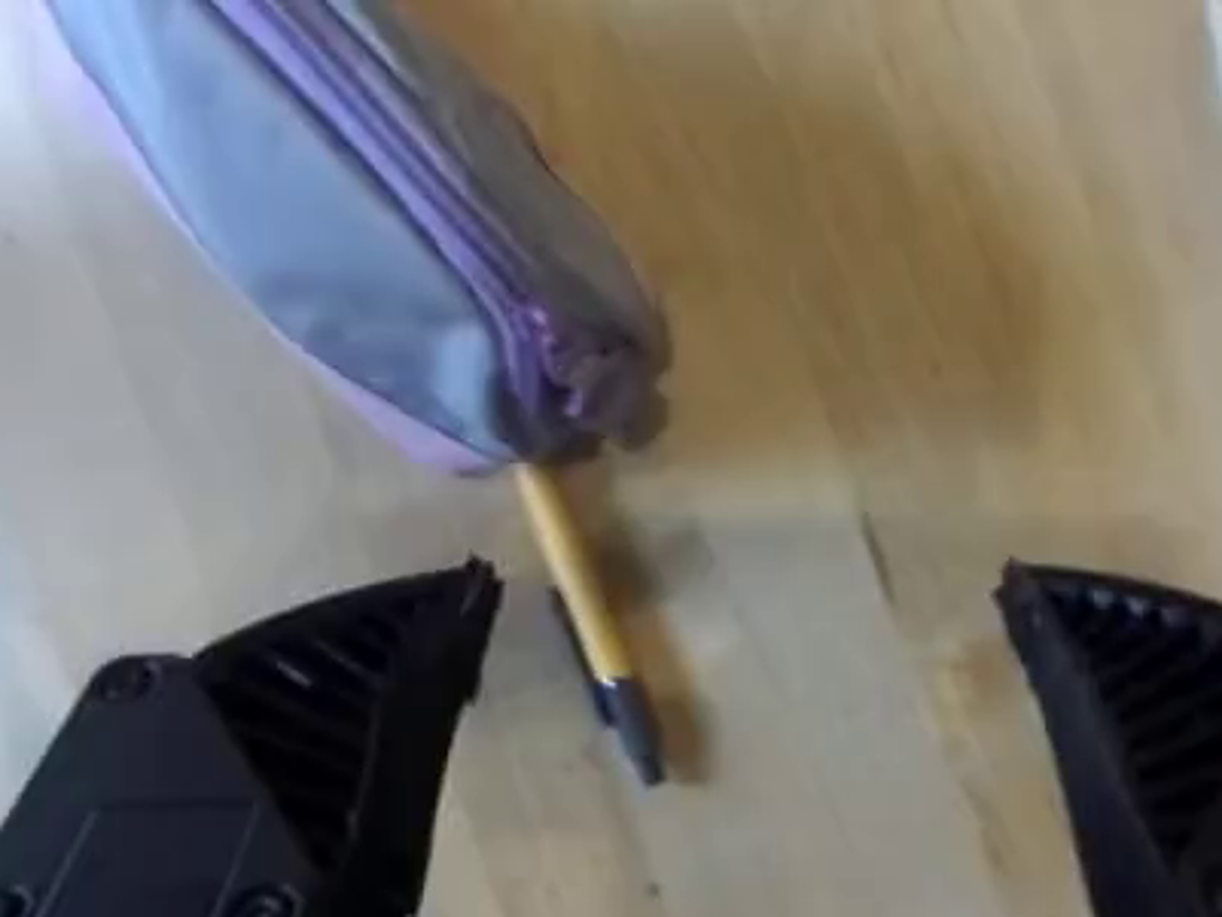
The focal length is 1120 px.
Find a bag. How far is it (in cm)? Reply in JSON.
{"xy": [367, 193], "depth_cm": 22.5}
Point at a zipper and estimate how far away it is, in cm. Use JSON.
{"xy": [312, 47], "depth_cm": 21.7}
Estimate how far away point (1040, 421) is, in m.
0.33
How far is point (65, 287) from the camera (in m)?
0.32
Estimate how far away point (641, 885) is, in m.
0.32
